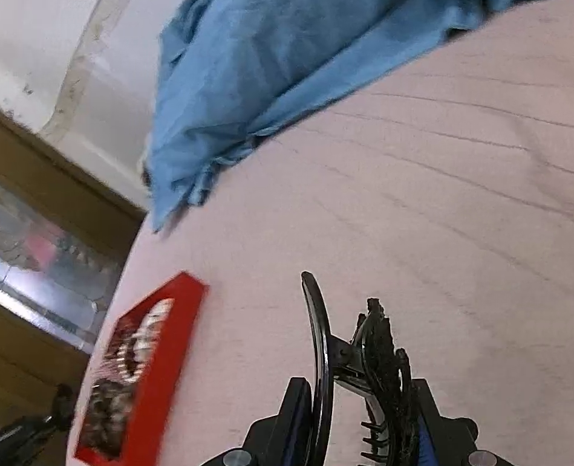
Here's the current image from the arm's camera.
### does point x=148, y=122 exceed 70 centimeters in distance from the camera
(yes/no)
yes

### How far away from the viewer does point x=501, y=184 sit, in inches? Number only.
7.4

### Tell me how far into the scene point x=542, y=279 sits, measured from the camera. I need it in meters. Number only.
0.137

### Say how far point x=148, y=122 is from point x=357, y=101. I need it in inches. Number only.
38.8

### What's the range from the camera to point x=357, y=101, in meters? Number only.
0.422

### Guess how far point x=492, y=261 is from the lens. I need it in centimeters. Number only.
16.6

